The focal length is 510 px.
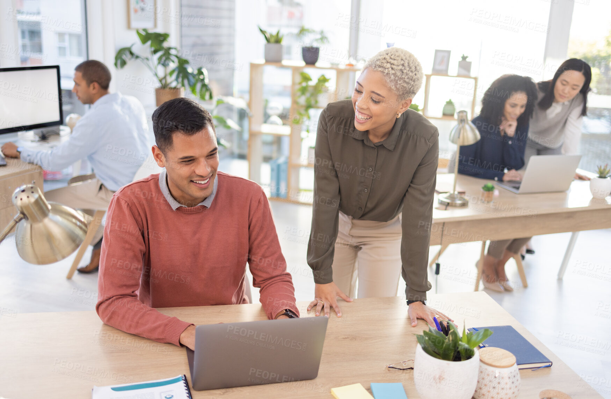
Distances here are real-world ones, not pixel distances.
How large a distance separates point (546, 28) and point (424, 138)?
366 centimetres

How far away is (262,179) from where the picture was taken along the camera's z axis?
5.30 metres

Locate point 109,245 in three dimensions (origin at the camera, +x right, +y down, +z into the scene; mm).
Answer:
(-546, 130, 1429)

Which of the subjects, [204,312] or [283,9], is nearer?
[204,312]

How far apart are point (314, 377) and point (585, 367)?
76.9 inches

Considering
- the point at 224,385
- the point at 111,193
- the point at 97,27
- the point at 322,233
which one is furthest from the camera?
the point at 97,27

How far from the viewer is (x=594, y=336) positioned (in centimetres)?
286

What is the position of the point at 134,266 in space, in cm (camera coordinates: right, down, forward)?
(-48, 19, 145)

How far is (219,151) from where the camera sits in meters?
5.55

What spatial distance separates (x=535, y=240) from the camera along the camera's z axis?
440 cm

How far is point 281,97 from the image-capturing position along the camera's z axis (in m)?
5.38

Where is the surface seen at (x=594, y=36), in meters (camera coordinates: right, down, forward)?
(2.56, -1.45, 4.55)

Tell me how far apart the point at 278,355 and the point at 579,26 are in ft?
15.2

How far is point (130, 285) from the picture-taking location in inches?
56.0

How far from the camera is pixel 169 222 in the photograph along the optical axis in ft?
5.00

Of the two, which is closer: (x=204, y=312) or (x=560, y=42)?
(x=204, y=312)

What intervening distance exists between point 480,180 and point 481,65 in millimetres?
1912

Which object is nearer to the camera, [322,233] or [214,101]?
[322,233]

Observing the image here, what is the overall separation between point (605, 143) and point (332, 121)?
3988 mm

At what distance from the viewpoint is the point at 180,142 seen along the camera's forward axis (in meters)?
1.47

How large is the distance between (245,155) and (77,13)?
229 cm

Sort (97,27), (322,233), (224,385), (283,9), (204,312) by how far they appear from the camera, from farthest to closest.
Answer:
(283,9), (97,27), (322,233), (204,312), (224,385)

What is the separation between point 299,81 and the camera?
464 cm
